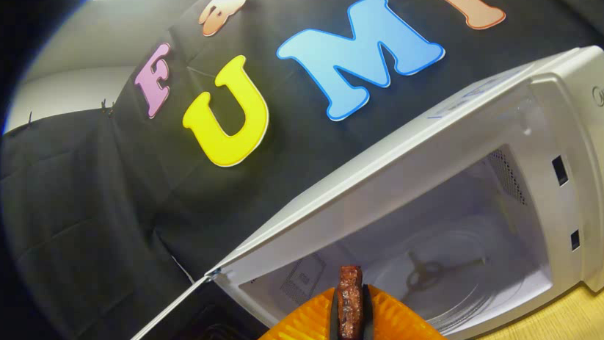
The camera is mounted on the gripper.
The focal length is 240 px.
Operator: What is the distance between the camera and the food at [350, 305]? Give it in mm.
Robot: 97
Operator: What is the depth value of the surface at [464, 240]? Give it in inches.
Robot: 10.1
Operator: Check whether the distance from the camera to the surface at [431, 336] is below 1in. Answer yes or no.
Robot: No.
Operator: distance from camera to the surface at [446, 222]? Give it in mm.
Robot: 317
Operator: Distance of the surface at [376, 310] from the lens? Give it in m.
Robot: 0.096
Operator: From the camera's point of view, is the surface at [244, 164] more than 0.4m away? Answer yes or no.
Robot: Yes.
